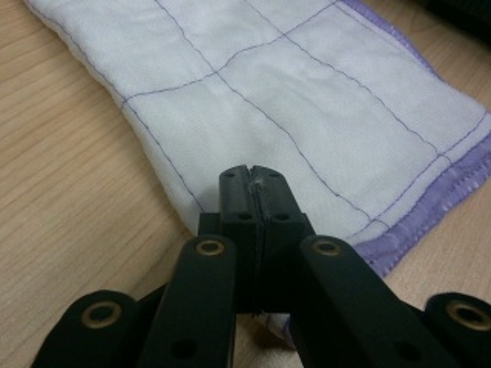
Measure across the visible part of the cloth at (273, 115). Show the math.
Real span ≈ 16.2 cm
Opposite edges: (93, 74), (489, 165)
Span in the image = sqrt((489 - 93)^2 + (165 - 74)^2) = 406 px
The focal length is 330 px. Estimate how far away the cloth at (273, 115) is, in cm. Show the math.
Depth = focal length * real span / span in the image = 330 * 16.2 / 406 = 13.2 cm
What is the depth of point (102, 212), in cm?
11.3
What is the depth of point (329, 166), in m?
0.116
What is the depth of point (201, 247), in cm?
7.2
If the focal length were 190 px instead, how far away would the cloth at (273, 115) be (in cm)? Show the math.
Depth = focal length * real span / span in the image = 190 * 16.2 / 406 = 7.6 cm
